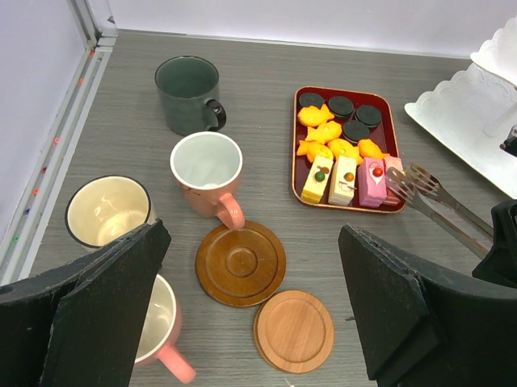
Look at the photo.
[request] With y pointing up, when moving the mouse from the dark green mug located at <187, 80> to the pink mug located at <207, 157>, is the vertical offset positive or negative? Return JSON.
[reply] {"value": "negative"}
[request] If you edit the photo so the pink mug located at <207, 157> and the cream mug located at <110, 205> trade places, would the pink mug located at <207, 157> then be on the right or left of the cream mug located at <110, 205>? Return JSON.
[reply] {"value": "left"}
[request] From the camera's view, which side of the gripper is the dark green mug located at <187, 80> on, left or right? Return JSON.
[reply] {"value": "left"}
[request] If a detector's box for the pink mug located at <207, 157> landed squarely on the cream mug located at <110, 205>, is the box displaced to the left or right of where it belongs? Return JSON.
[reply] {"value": "left"}
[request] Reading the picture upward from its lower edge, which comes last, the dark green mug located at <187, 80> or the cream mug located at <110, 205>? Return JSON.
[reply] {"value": "the dark green mug"}
